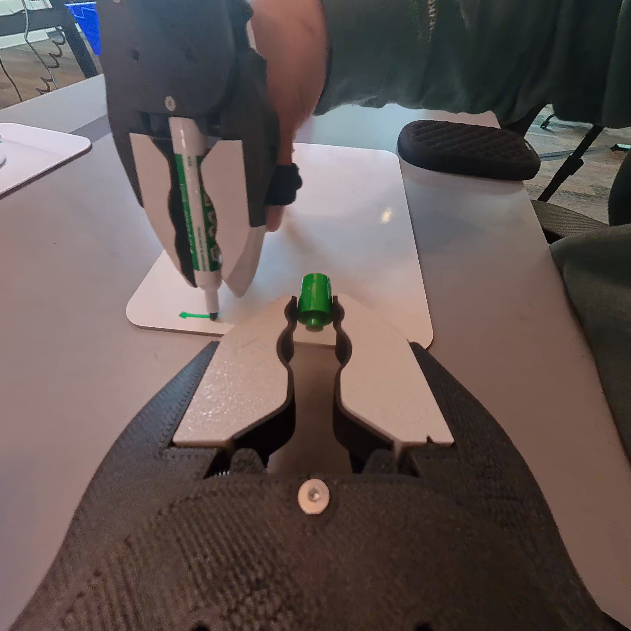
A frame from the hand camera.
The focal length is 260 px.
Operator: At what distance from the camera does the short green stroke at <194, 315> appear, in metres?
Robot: 0.197 m
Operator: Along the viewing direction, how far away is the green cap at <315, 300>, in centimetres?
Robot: 12.6 cm
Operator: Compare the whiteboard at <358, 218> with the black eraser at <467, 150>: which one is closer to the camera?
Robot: the whiteboard
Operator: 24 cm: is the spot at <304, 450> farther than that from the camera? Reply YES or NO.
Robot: NO
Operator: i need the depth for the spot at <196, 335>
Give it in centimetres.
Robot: 19.0 cm
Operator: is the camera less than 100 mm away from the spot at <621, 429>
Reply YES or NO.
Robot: NO
